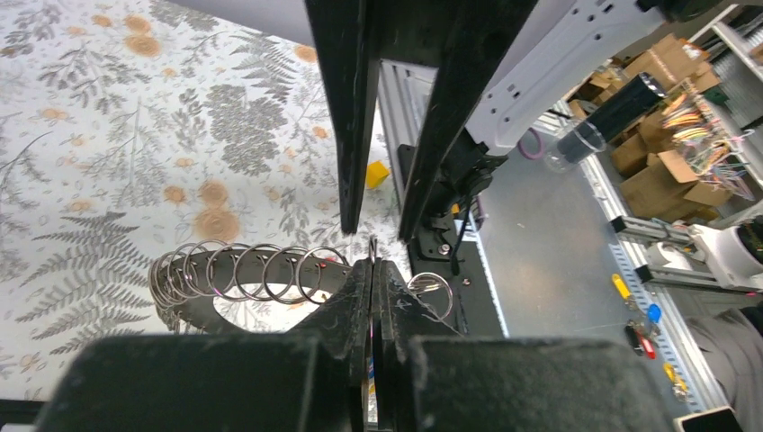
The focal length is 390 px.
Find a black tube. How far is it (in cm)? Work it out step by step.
Pixel: (642, 92)
Opposite edges: (616, 93), (637, 118)
Size in the image = sqrt((637 - 616)^2 + (118 - 93)^2) = 33 px
True size: about 6.2 cm
Distance = focal length * true size / size in the image = 390 * 6.2 / 33 = 73.3 cm
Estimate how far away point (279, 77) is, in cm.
58.1
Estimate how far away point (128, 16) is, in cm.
51.1
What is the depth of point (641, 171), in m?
2.636
